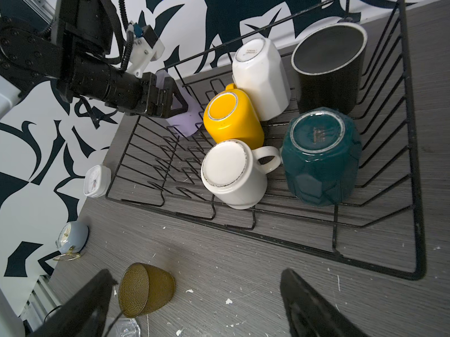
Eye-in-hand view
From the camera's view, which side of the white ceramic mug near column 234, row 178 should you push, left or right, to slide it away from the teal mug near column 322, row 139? Right
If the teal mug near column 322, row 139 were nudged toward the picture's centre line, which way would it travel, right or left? Left
